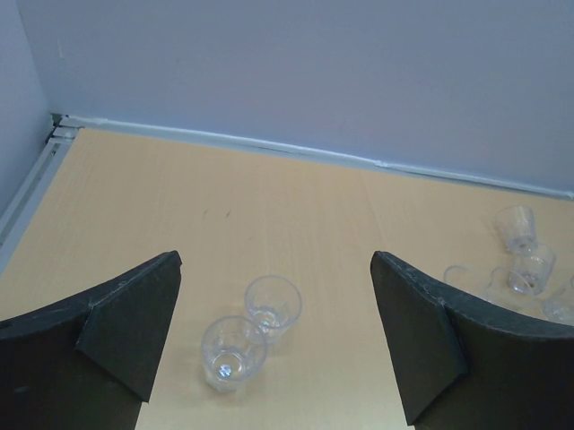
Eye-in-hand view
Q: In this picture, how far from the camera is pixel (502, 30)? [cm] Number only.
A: 55.0
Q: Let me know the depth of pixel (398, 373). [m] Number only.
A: 0.119
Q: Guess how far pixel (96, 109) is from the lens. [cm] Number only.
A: 60.6
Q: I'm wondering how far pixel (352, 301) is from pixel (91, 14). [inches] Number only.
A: 21.6
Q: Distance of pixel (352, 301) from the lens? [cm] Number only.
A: 48.2
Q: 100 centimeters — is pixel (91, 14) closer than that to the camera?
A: yes
